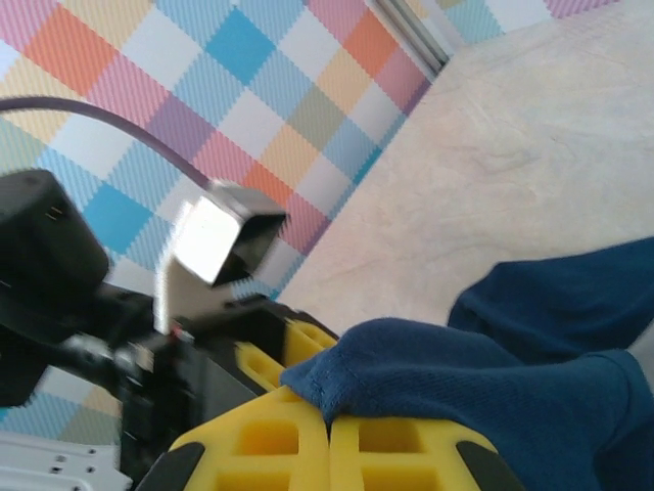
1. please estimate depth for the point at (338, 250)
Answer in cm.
65.4
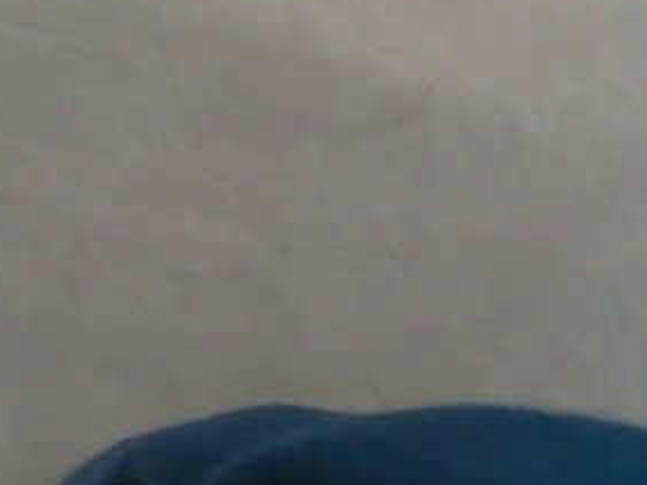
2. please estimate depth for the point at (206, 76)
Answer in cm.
32.8
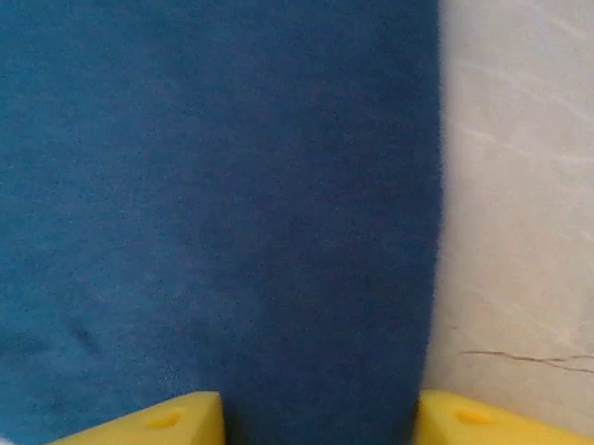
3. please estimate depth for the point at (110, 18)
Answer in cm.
9.2
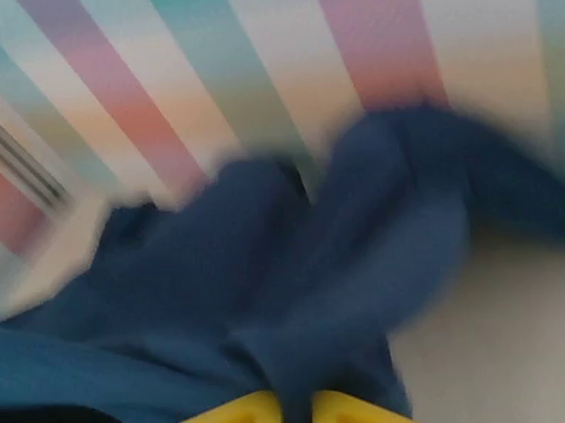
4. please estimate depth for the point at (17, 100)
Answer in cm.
78.2
